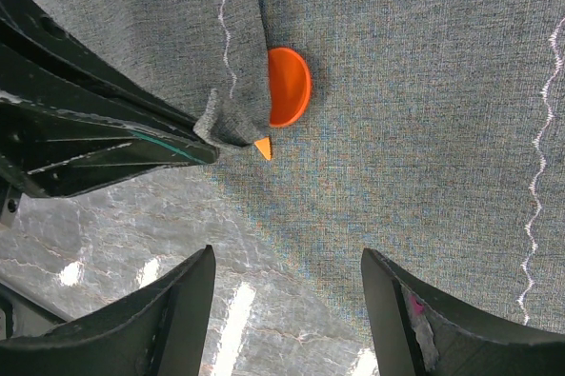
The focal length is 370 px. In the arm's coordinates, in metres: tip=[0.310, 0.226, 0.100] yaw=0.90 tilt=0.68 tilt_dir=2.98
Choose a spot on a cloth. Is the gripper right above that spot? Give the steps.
Cloth: pixel (412, 161)
Where the gripper would land: (340, 201)
Gap right in the image ≈ 0.039 m
Gap up in the image ≈ 0.027 m
Image right, in the arm's axes = (cos(yaw), sin(yaw)) = (cos(0.90), sin(0.90)) = (0.622, 0.783)
Image up, in the arm's axes = (-sin(yaw), cos(yaw)) = (-0.783, 0.622)
Move = gap right * image right + gap up * image up = 0.039 * (0.622, 0.783) + 0.027 * (-0.783, 0.622) = (0.003, 0.047) m
Target = tip + move = (0.310, 0.226) + (0.003, 0.047) = (0.313, 0.273) m
Length of the move = sqrt(0.003^2 + 0.047^2) = 0.047 m
Lined up (within 0.02 m)? 0.047 >= 0.02, so no
